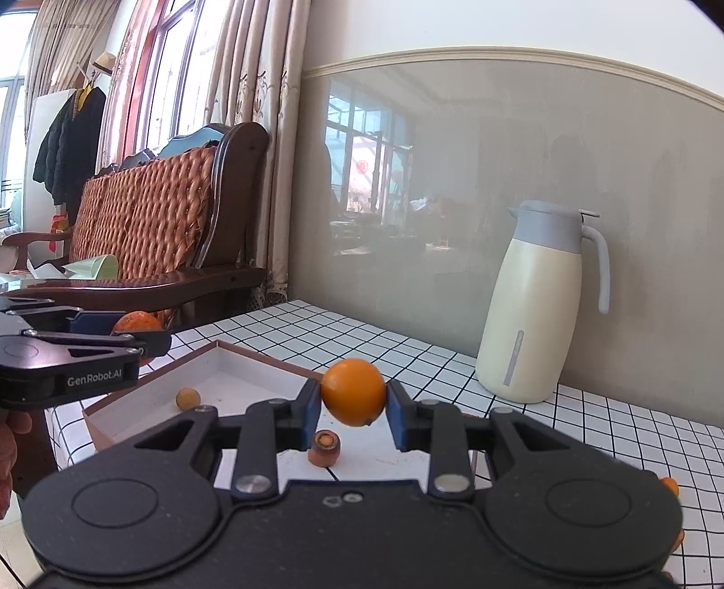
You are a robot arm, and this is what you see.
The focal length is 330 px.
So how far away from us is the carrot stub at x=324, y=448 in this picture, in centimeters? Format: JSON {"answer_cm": 28.3}
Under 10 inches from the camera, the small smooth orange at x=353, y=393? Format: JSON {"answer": true}
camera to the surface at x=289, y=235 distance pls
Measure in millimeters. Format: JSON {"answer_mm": 782}
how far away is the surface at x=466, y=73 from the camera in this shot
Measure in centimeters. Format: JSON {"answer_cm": 48.8}
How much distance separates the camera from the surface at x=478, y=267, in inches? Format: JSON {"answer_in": 22.1}
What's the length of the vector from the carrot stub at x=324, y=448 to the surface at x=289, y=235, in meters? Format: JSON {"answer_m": 0.593}
